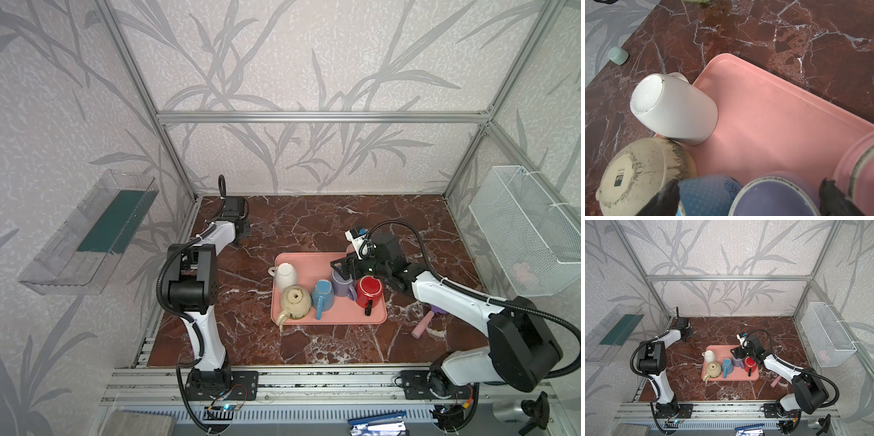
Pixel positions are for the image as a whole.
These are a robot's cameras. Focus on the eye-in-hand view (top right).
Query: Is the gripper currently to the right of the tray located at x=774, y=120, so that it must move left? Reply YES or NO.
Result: NO
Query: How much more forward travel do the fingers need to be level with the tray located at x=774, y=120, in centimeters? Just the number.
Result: 14.0
